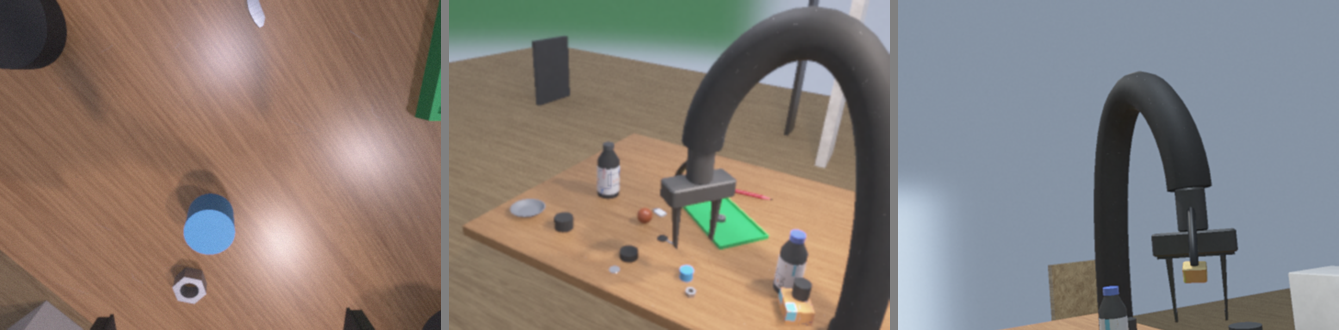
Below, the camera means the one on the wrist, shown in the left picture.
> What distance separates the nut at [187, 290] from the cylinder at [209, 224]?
2.5 inches.
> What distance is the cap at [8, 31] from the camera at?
5.2 inches.
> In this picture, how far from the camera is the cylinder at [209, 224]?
6.2 inches.
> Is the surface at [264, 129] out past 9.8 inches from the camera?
No.
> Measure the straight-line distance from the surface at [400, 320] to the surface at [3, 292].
52.2 inches.
